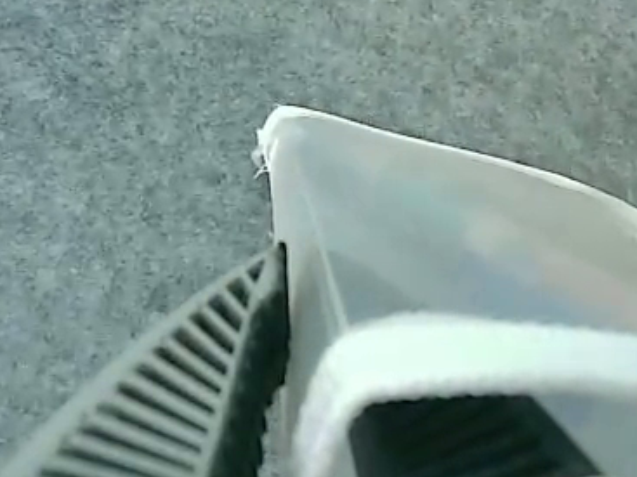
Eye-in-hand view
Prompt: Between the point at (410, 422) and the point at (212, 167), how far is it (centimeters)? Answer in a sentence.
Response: A straight line from the point at (212, 167) to the point at (410, 422) would be 18.2 cm long.

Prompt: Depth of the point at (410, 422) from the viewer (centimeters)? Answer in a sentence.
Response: The distance between the lens and the point at (410, 422) is 9.8 cm.

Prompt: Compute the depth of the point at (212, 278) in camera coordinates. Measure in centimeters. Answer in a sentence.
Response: The point at (212, 278) sits 26.4 cm from the camera.

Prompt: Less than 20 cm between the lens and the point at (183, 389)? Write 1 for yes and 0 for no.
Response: 1

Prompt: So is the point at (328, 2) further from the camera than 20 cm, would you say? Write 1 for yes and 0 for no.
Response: 1

